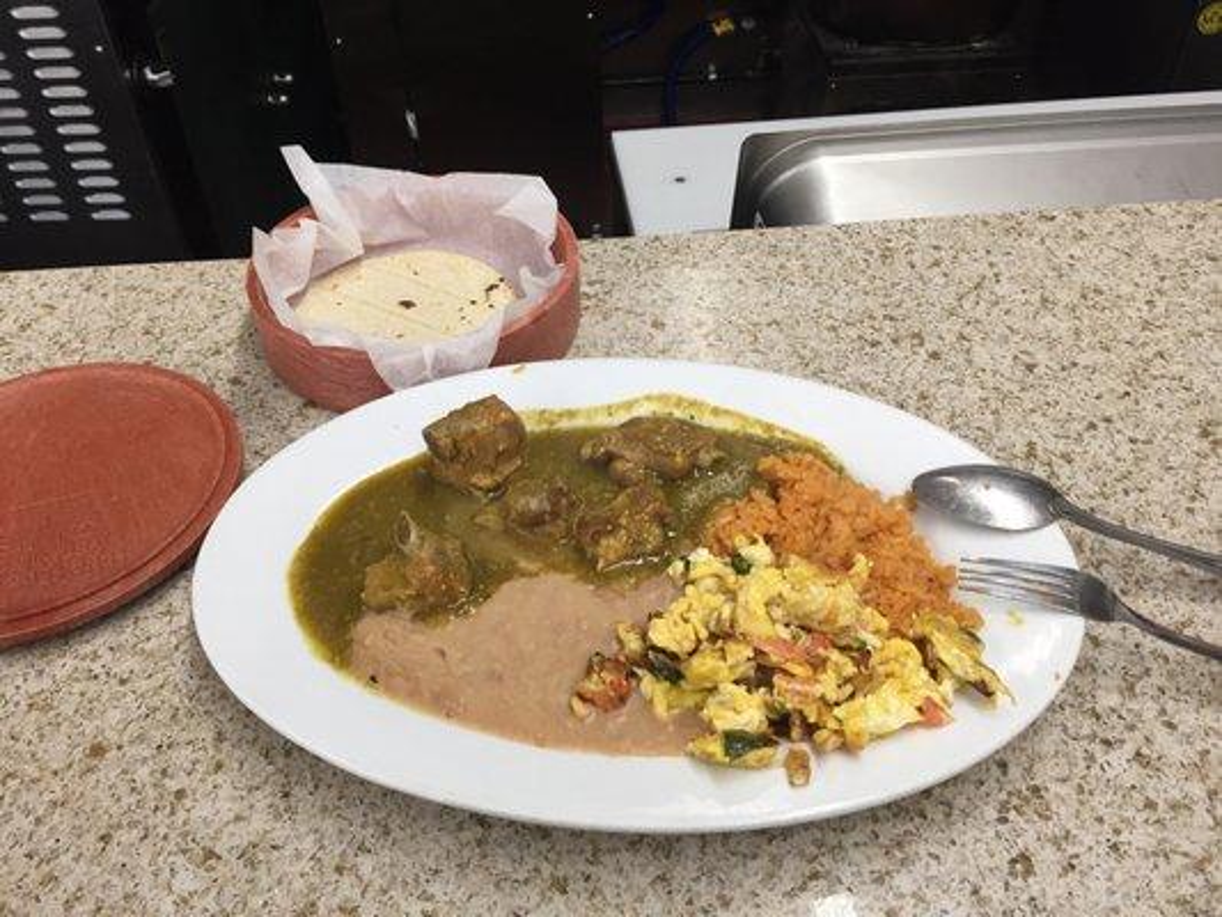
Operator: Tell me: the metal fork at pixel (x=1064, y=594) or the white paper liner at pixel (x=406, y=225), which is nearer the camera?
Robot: metal fork
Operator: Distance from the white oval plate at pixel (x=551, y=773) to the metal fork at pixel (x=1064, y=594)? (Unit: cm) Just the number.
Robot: 20.8
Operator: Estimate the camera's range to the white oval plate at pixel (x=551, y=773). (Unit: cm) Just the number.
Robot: 54.3
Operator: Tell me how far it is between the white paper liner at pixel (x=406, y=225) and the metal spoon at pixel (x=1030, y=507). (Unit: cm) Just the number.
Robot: 34.4
